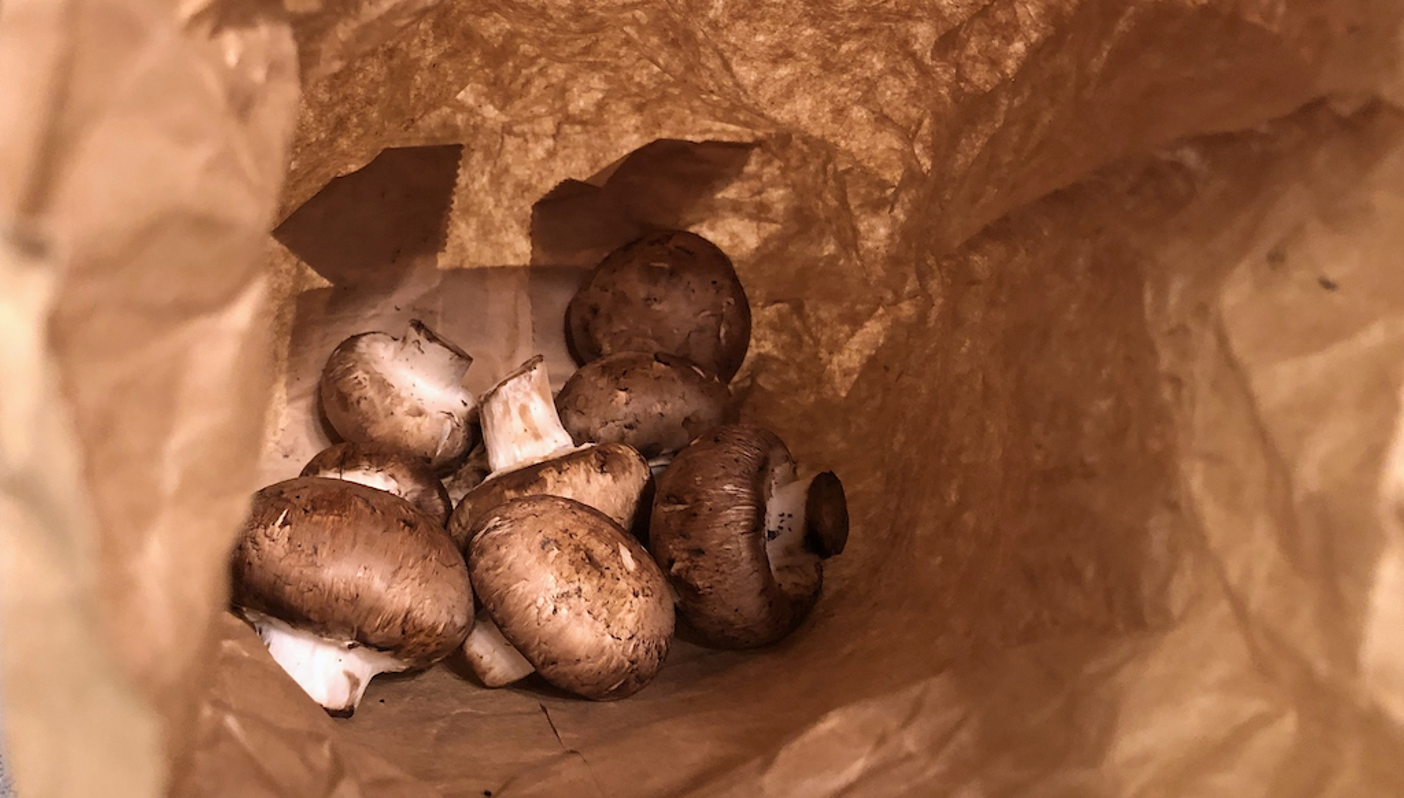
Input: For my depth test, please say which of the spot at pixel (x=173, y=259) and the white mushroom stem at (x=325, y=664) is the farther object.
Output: The white mushroom stem at (x=325, y=664) is more distant.
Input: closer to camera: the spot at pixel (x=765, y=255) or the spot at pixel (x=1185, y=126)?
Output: The spot at pixel (x=1185, y=126) is nearer the lens.
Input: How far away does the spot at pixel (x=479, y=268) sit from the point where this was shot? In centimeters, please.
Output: 33.4 cm from the camera.
